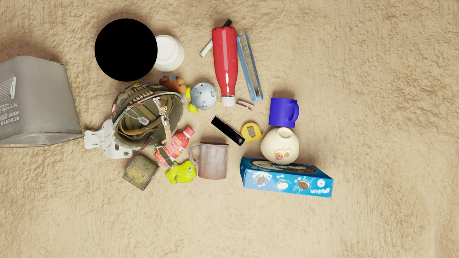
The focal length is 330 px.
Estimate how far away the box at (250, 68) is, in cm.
100.8
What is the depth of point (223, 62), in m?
0.966
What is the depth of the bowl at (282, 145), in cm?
97.9
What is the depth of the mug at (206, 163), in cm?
100.2
